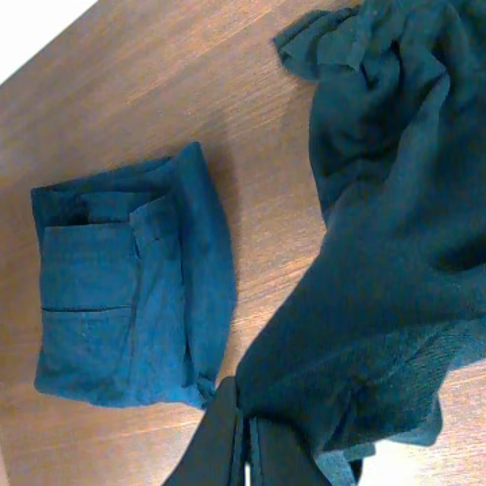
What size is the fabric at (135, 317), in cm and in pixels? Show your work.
Actual size ≈ 26.1 cm
Edge pixels: (132, 166), (137, 404)
Size in pixels = √((137 - 132)² + (404 - 166)²) = 238 px
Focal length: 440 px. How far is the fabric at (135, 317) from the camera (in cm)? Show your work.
Depth = focal length · actual size / size in pixels = 440 · 26.1 / 238 = 48.3 cm
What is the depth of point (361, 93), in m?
0.36
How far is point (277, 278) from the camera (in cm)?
43.5
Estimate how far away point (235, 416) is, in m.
0.07
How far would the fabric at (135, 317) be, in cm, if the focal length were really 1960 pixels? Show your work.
Depth = focal length · actual size / size in pixels = 1960 · 26.1 / 238 = 214.9 cm
